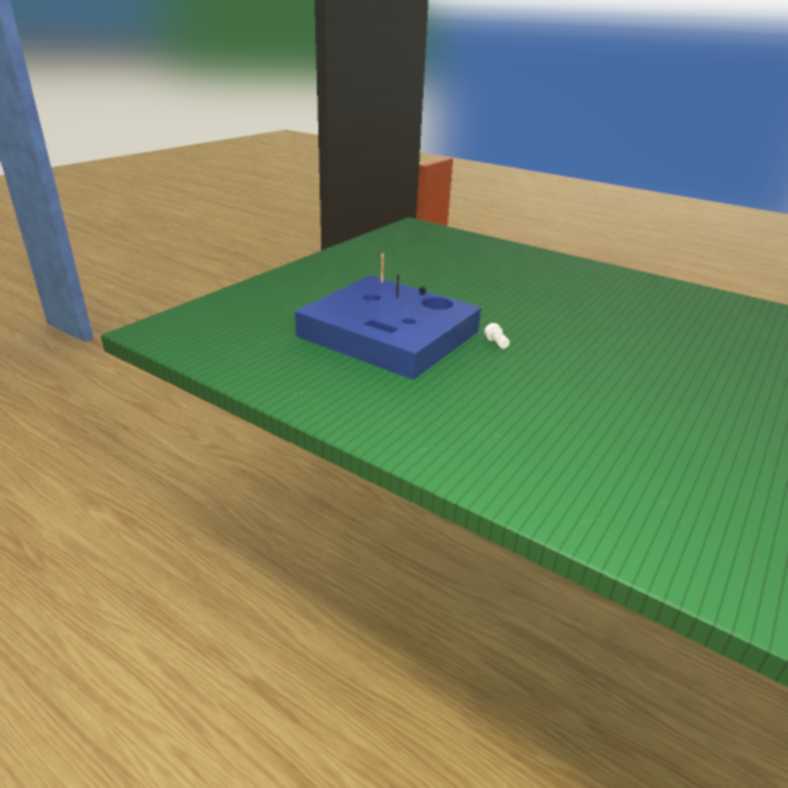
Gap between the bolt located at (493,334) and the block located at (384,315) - 18 millimetres
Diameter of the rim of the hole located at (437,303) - 48 millimetres
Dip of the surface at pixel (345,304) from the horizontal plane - 0°
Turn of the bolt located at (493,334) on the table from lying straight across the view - 73°
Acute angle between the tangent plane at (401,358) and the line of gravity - 0°
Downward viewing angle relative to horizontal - 32°
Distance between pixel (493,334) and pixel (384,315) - 165 millimetres
